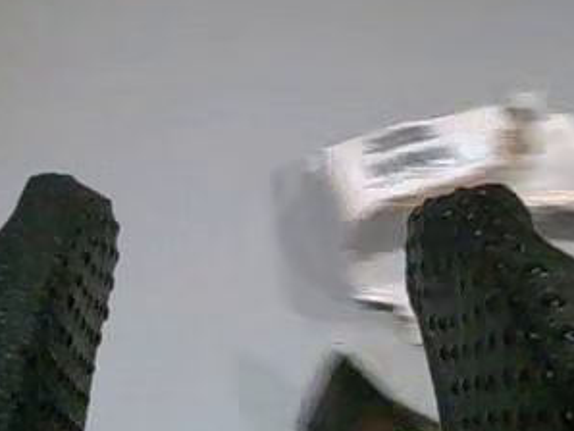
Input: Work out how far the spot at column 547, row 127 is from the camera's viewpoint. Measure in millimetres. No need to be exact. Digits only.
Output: 339
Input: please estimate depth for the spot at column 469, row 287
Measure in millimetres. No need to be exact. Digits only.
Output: 91
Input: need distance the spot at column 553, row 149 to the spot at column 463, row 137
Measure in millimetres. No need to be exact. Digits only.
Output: 36
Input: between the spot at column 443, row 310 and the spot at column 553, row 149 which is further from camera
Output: spot at column 553, row 149
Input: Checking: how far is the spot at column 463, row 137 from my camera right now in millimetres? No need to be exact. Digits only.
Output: 323
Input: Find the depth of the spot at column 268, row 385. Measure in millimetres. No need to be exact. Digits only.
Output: 261
